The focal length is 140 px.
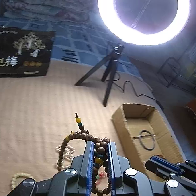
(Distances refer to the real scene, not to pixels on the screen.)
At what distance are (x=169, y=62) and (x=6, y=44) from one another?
6.942 ft

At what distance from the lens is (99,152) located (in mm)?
116

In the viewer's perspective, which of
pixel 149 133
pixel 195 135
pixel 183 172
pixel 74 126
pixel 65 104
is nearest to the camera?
pixel 183 172

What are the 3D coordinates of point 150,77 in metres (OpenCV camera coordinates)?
(0.694, -0.278, 1.722)

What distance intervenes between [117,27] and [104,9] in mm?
64

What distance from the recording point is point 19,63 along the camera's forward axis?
354mm

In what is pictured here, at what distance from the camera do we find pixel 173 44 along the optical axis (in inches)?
68.03

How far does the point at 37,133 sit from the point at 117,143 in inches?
8.37

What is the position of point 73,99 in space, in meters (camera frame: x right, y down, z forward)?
(-0.075, 0.005, 0.415)

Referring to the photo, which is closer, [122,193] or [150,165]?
[122,193]

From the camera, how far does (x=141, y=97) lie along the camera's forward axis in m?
0.598

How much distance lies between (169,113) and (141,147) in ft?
3.700

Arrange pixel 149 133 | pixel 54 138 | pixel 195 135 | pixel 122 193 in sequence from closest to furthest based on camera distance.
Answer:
pixel 122 193, pixel 54 138, pixel 149 133, pixel 195 135

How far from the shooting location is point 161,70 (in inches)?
81.70

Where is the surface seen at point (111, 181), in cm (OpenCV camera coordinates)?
(0.8, 4.9, 6.9)

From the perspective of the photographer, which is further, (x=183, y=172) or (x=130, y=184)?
(x=183, y=172)

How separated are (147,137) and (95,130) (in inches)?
7.25

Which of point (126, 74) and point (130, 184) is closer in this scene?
point (130, 184)

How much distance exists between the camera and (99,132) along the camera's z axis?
14.43 inches

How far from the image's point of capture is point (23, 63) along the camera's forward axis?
36.0 cm

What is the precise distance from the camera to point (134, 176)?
0.223 ft

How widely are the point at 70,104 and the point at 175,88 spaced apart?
200.3 cm

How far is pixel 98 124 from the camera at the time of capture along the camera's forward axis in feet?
1.260
